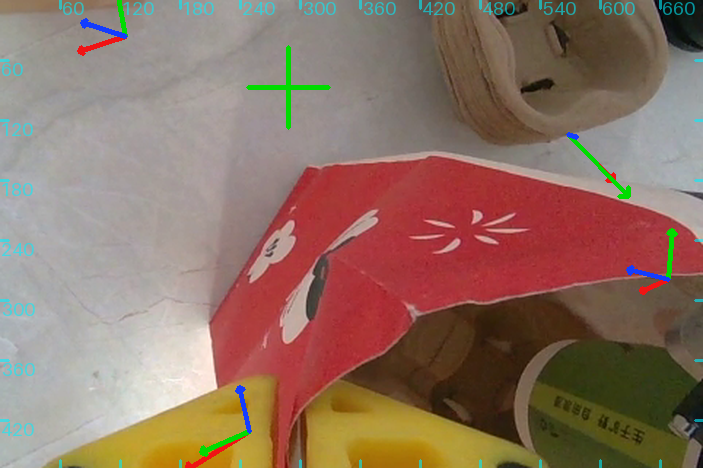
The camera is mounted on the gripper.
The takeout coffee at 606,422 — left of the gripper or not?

No.

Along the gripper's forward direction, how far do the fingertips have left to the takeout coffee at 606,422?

That'd be 7.9 centimetres.

